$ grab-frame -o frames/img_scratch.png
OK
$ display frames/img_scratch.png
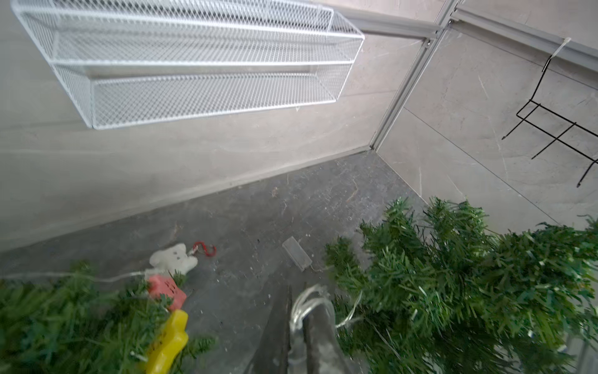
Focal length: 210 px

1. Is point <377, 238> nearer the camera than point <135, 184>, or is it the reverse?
Point <377, 238>.
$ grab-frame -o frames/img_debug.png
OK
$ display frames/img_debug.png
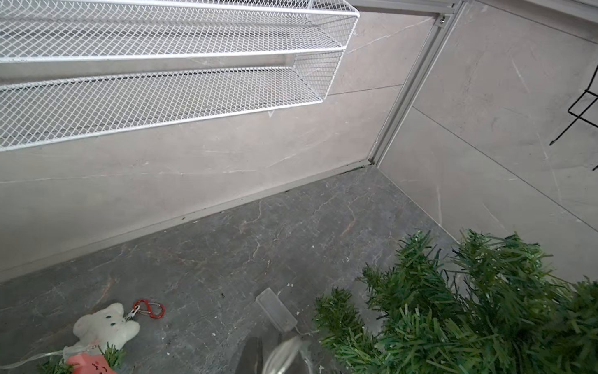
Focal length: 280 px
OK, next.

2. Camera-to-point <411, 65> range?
30.0 inches.
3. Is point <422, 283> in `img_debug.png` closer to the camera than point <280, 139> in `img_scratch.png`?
Yes.
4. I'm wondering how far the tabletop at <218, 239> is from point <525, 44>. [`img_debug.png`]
29.0 inches.
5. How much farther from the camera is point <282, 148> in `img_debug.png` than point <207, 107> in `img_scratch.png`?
12.4 inches.
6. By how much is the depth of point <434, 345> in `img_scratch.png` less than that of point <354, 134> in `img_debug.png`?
23.4 inches.
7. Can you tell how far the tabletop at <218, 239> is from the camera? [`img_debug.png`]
22.4 inches.
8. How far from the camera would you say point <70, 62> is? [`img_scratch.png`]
8.8 inches.
